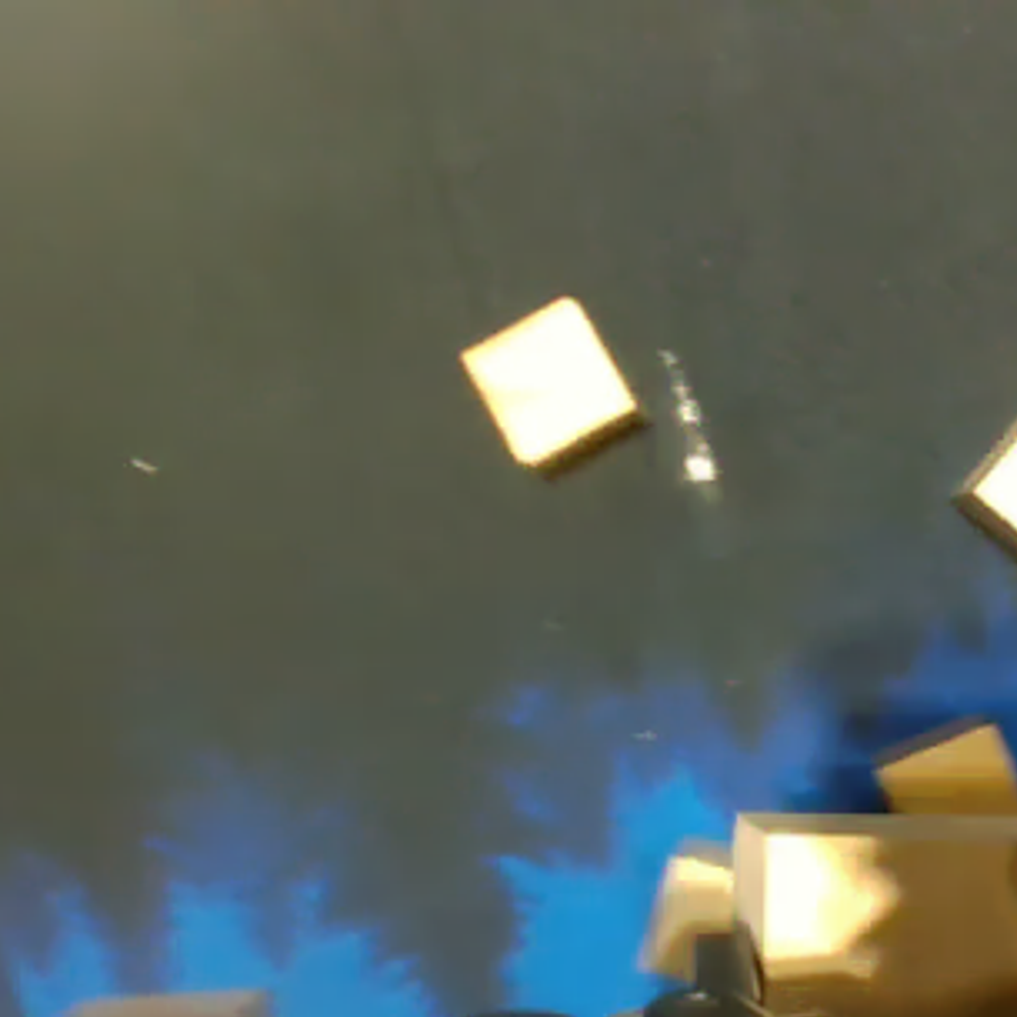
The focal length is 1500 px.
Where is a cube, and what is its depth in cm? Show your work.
Location: (541, 368)
Opposite edges: (518, 325), (585, 448)
Size in the image = sqrt((585 - 518)^2 + (448 - 325)^2) = 140 px
Physical size: about 3.3 cm
Depth = focal length * physical size / size in the image = 1500 * 3.3 / 140 = 35.4 cm
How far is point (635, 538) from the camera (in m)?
0.39
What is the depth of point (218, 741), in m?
0.40
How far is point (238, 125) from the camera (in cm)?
39.0
